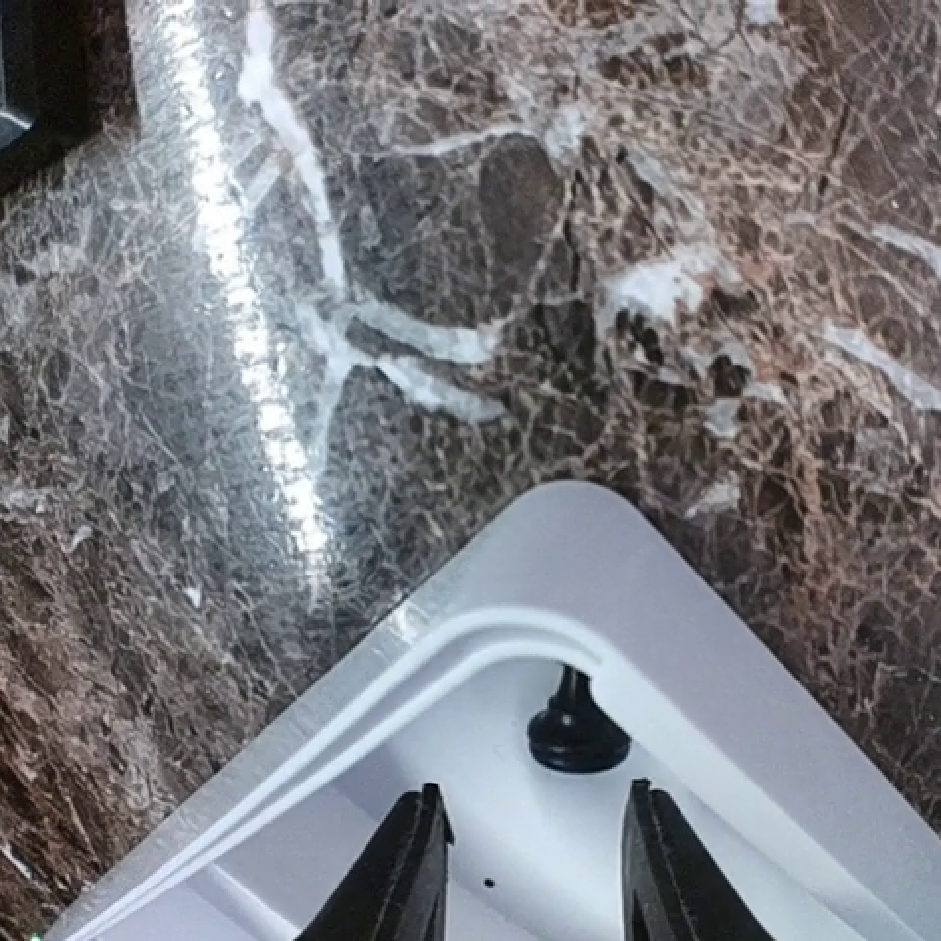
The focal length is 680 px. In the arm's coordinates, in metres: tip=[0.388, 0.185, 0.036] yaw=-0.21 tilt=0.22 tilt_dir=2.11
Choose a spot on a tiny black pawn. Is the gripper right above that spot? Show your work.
Tiny black pawn: at (575, 737)
Spot straight below the gripper: (547, 765)
Error right in the image: about 0.005 m
Error up in the image: about 0.007 m
Image right, in the arm's axes = (cos(yaw), sin(yaw)) = (cos(-0.21), sin(-0.21)) = (0.978, -0.208)
Image up, in the arm's axes = (-sin(yaw), cos(yaw)) = (0.208, 0.978)
Move = error right * image right + error up * image up = 0.005 * (0.978, -0.208) + 0.007 * (0.208, 0.978) = (0.006, 0.006) m
New position = tip + move = (0.388, 0.185) + (0.006, 0.006) = (0.394, 0.191) m
Length of the move = sqrt(0.006^2 + 0.006^2) = 0.008 m
Lined up (within 0.02 m)? 0.008 < 0.02, so yes
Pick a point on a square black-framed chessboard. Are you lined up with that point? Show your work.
Square black-framed chessboard: at (2, 84)
Spot straight below the gripper: (547, 765)
Error right in the image: about -0.090 m
Error up in the image: about 0.119 m
Image right, in the arm's axes = (cos(yaw), sin(yaw)) = (cos(-0.21), sin(-0.21)) = (0.978, -0.208)
Image up, in the arm's axes = (-sin(yaw), cos(yaw)) = (0.208, 0.978)
Move = error right * image right + error up * image up = -0.090 * (0.978, -0.208) + 0.119 * (0.208, 0.978) = (-0.063, 0.135) m
New position = tip + move = (0.388, 0.185) + (-0.063, 0.135) = (0.325, 0.320) m
Length of the move = sqrt((-0.063)^2 + 0.135^2) = 0.149 m
Lined up (within 0.02 m)? 0.149 >= 0.02, so no
